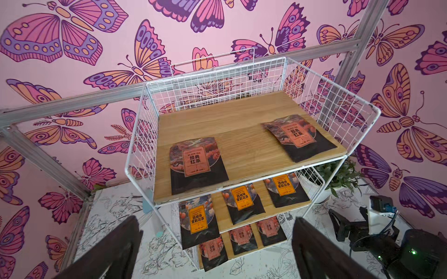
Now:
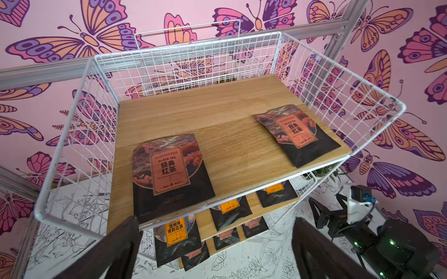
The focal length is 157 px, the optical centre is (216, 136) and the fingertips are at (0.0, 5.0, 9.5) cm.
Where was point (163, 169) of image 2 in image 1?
[191, 160]
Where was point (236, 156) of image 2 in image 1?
[247, 153]
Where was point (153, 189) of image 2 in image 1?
[184, 173]
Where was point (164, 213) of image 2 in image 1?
[191, 189]
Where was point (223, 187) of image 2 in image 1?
[235, 174]
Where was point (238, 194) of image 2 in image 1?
[247, 181]
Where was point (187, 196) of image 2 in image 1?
[208, 179]
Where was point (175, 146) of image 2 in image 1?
[199, 145]
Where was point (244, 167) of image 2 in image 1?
[252, 161]
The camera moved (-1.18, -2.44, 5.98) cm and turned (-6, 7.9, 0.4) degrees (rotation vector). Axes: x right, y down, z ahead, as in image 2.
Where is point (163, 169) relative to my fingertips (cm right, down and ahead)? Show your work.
In image 1: (191, 160)
Lens distortion: small
Corrected for the turn = (191, 160) rotated by (6, -7.9, -0.4) degrees = (169, 144)
Parallax in y = 144 − 169 = -25 px
Pixels from centre = 144 − 136 = 8 px
Depth = (focal length × move down − pixels from centre × move ahead) / parallax = (157 × (-2.44) − 8 × 5.98) / (-25) = (-383.08 − 47.84) / (-25) = -430.92 / (-25) = 17.2 cm
Right of the camera ≈ -5.7 cm
Down from the camera ≈ 3.4 cm
From the fingertips = (right, down, depth) − fingertips = (-5.7, 3.4, 17.2) − (0.0, 5.0, 9.5) = (-5.7, -1.6, 7.7) cm
Is that point where the fingertips would close? no
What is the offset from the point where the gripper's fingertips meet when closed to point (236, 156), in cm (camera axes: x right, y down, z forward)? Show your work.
In image 1: (247, 153)
Lens distortion: small
Corrected for the turn = (247, 153) rotated by (6, -7.9, -0.4) degrees = (225, 136)
Parallax in y = 136 − 156 = -20 px
Pixels from centre = 136 − 136 = 0 px
Depth = (focal length × move down − pixels from centre × move ahead) / parallax = (157 × (-2.44) − 0 × 5.98) / (-20) = (-383.08 − 0) / (-20) = -383.08 / (-20) = 19.2 cm
Right of the camera = (x − centre x) × depth / focal length = (236 − 216) × 19.2 / 157 = 2.4 cm
Down from the camera = (y − centre y) × depth / focal length = (156 − 136) × 19.2 / 157 = 2.4 cm
From the fingertips = (right, down, depth) − fingertips = (2.4, 2.4, 19.2) − (0.0, 5.0, 9.5) = (2.4, -2.6, 9.7) cm
Is that point where the fingertips would close? no
